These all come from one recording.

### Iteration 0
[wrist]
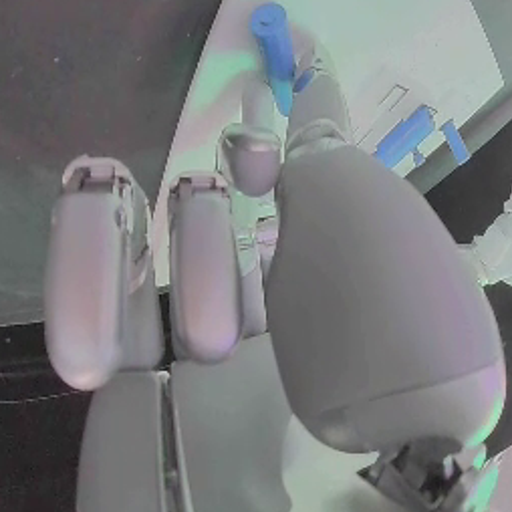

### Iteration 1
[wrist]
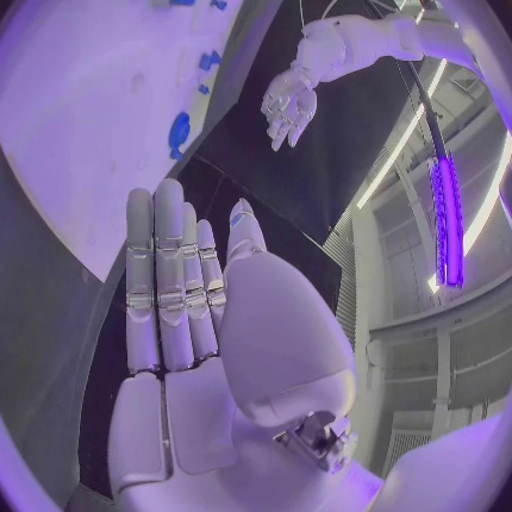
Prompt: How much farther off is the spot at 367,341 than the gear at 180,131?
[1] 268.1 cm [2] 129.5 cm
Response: [2] 129.5 cm

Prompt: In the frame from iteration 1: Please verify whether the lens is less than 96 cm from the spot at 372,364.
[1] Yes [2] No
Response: [2] No

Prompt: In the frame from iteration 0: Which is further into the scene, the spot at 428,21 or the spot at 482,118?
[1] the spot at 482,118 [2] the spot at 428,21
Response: [1] the spot at 482,118

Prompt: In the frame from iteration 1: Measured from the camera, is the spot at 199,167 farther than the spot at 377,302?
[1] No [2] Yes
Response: [1] No

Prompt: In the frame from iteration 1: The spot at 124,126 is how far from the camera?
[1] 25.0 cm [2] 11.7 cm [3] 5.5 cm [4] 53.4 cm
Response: [2] 11.7 cm

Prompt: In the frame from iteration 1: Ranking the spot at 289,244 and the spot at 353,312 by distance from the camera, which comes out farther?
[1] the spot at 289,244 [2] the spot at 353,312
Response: [2] the spot at 353,312

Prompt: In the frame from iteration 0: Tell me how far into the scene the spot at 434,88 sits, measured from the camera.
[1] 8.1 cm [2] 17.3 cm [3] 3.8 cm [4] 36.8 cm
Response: [2] 17.3 cm

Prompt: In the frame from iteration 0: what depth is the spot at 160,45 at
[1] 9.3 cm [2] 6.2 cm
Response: [1] 9.3 cm

